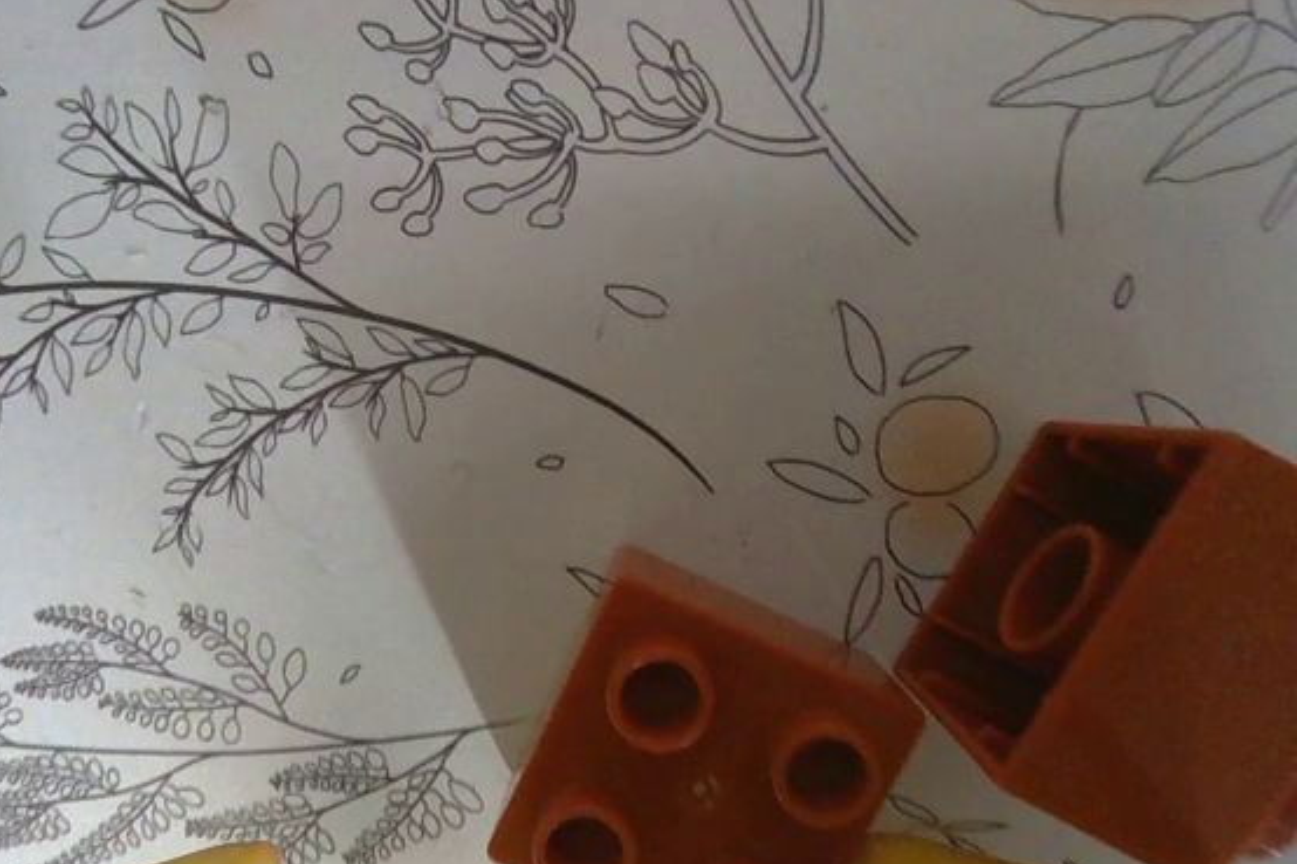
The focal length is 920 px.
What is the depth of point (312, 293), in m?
0.101
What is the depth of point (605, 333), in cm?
9.9
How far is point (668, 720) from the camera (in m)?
0.082
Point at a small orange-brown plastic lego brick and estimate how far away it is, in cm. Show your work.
Pixel: (717, 759)
Opposite edges: (557, 701), (863, 842)
Apparent size = sqrt((863 - 557)^2 + (842 - 701)^2) = 337 px
True size ≈ 3.1 cm
Distance from the camera = focal length * true size / apparent size = 920 * 3.1 / 337 = 8.5 cm
